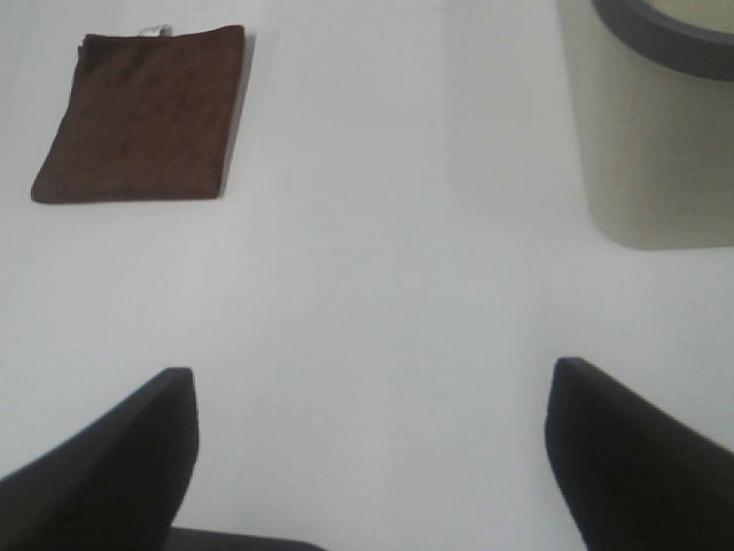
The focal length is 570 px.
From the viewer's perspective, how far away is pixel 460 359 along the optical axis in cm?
35.8

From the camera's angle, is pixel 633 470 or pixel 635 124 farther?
pixel 635 124

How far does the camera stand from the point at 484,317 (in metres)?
0.364

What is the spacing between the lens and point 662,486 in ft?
0.260

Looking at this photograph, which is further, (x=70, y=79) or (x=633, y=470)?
(x=70, y=79)

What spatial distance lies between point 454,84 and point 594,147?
0.159m

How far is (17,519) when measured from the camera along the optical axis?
2.67 inches

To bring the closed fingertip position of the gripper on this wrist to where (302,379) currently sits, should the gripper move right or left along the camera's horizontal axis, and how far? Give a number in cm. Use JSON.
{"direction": "left", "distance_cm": 4.3}

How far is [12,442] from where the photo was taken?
1.374 ft

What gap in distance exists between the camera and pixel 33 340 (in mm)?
444

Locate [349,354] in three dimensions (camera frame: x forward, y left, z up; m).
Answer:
(0.378, 0.012, -0.065)

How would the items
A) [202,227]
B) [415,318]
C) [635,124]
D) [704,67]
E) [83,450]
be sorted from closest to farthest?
[83,450], [704,67], [635,124], [415,318], [202,227]

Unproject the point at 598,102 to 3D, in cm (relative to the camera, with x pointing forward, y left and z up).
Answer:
(26.1, -10.4, 6.9)

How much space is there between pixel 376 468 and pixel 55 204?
0.344 m

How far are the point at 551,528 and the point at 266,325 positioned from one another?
8.44 inches

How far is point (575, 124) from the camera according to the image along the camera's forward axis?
0.385 metres

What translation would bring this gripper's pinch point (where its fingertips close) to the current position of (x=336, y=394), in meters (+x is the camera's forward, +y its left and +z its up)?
(0.250, 0.020, -0.058)

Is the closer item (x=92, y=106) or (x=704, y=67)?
(x=704, y=67)

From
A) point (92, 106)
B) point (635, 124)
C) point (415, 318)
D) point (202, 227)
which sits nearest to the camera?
point (635, 124)

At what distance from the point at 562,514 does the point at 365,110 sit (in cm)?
30.2

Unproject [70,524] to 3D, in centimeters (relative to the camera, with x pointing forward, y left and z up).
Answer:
(7.2, 3.7, -3.3)

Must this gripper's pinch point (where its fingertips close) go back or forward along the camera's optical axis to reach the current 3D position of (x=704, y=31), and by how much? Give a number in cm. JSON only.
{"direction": "forward", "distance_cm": 5.9}

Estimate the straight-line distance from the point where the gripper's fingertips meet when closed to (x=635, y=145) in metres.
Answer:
0.191

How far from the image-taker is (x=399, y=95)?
1.440 feet

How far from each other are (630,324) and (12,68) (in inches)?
22.92

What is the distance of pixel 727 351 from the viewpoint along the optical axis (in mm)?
323

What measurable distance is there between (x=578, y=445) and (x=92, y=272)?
42.9 cm
